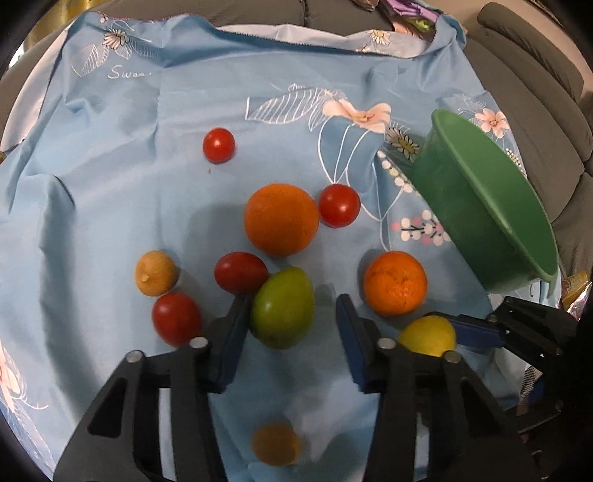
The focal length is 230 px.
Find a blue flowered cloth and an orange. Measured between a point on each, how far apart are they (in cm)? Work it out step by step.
Blue flowered cloth: pixel (110, 178), depth ≈ 13.7 cm
Orange: pixel (281, 216), depth ≈ 12.3 cm
Offset in the image plane ≈ 15.4 cm
Depth offset = 13.7 - 12.3 = 1.4 cm
Total distance = √(offset in the image plane² + depth offset²) = √(15.4² + 1.4²) = 15.5 cm
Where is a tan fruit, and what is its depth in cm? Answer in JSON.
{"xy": [157, 273], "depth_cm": 10.8}
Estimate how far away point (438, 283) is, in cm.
14.0
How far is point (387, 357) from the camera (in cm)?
6.9
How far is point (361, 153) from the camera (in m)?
0.178
